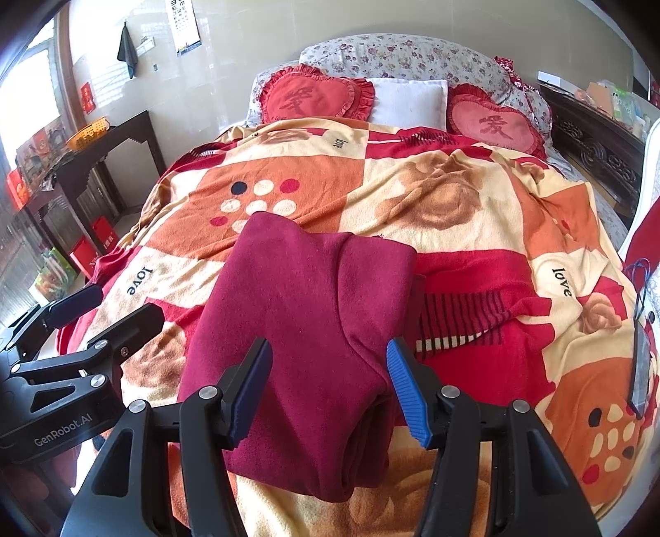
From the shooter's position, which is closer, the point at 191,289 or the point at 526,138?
the point at 191,289

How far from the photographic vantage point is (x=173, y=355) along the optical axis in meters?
0.239

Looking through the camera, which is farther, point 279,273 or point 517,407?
point 279,273

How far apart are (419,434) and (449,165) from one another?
39.3cm

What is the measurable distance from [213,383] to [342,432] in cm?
9.9

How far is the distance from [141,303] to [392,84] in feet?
3.127

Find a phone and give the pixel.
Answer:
(642,367)

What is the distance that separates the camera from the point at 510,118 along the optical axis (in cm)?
61.5

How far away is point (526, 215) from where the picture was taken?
30.9 cm

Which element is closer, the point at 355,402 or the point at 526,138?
the point at 355,402

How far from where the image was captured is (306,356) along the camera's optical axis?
17.7 cm

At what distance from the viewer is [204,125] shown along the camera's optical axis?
4.079 feet

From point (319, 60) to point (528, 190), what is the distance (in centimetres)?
87.1

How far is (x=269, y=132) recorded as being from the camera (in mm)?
523

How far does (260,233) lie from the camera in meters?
0.262

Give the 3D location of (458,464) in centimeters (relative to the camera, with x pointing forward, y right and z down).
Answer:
(4.6, 3.3, 4.8)

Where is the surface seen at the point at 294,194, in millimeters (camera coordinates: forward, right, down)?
(381, -57, -129)

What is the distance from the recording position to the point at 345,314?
0.198m
